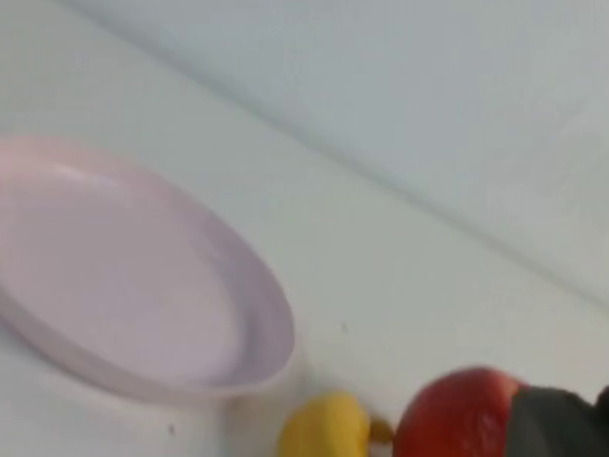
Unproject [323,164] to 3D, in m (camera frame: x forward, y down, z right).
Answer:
(0.757, -0.052, 0.015)

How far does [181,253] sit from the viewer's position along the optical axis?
0.503m

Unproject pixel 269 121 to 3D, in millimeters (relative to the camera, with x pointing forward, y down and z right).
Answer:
(756, -87, -29)

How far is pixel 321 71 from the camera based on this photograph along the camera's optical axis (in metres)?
0.738

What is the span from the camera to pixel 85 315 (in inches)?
16.08

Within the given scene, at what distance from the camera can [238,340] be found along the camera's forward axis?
0.463 m

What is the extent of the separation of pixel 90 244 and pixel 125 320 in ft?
0.179

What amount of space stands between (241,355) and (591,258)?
0.483m

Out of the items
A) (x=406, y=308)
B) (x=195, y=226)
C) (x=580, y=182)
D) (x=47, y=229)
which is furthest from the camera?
(x=580, y=182)

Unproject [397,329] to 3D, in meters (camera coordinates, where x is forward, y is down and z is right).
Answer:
(0.589, 0.064, 0.058)

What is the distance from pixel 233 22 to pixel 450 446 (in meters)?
0.409

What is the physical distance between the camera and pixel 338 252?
2.077 feet

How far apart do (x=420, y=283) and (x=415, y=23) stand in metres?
0.198

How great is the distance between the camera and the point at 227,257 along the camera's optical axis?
515 millimetres

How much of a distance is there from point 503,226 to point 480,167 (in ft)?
0.207

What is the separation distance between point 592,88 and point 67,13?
407mm

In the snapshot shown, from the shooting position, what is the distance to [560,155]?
78.2 cm

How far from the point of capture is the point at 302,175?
2.342 ft

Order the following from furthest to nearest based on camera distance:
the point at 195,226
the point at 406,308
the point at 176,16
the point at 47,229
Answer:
1. the point at 176,16
2. the point at 406,308
3. the point at 195,226
4. the point at 47,229

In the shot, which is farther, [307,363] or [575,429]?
[307,363]

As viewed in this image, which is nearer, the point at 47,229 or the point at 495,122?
the point at 47,229

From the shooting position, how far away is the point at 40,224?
17.59 inches

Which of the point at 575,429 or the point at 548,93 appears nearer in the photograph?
the point at 575,429
